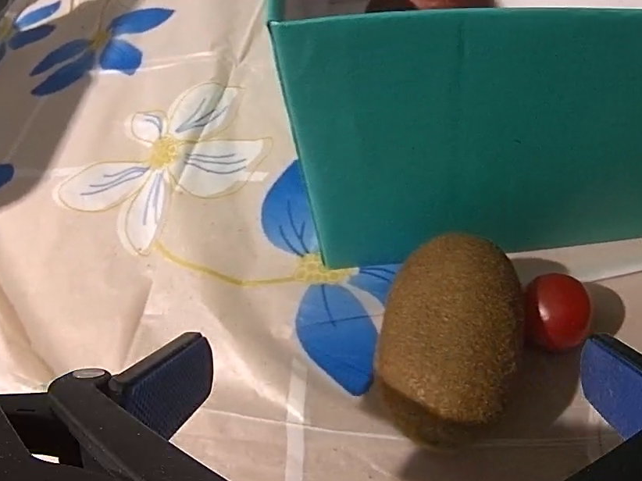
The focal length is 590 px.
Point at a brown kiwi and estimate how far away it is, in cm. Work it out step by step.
Pixel: (451, 338)
Endpoints: (382, 326), (518, 354)
Span in the image = sqrt((518 - 382)^2 + (354 - 326)^2) = 139 px
Physical span ≈ 4.2 cm
Depth = focal length * physical span / span in the image = 590 * 4.2 / 139 = 17.8 cm
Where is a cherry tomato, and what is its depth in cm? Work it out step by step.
Pixel: (555, 303)
Endpoints: (558, 272), (558, 350)
Span in the image = 350 - 272 = 78 px
Physical span ≈ 2.7 cm
Depth = focal length * physical span / span in the image = 590 * 2.7 / 78 = 20.4 cm
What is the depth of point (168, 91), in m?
0.303
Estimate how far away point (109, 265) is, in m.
0.230
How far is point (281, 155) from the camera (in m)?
0.269
